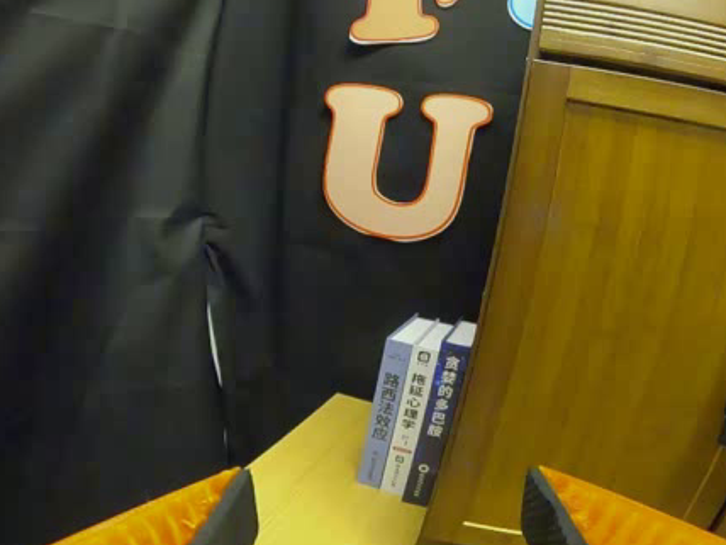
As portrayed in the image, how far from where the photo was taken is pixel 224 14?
3.459ft

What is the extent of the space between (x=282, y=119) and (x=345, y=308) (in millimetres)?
473

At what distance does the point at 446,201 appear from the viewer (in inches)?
40.19

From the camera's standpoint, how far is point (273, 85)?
1.085m

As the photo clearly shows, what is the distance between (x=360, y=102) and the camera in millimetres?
1040

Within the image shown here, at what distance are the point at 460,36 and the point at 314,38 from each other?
31.5cm

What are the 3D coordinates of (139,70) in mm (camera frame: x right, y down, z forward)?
(-426, -415, 890)

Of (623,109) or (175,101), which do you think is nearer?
(623,109)

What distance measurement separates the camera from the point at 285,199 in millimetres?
1133

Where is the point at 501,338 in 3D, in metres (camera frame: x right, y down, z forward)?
(0.116, 0.066, 0.448)

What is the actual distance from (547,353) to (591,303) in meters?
0.062

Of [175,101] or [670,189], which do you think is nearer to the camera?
[670,189]

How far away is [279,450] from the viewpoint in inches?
31.63

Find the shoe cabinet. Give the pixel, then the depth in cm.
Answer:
[653, 306], 40.7 cm

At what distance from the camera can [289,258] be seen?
3.796 feet

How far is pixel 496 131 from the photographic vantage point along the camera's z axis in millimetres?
967

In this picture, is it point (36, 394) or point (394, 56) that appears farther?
point (394, 56)

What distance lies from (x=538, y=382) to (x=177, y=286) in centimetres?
80.9
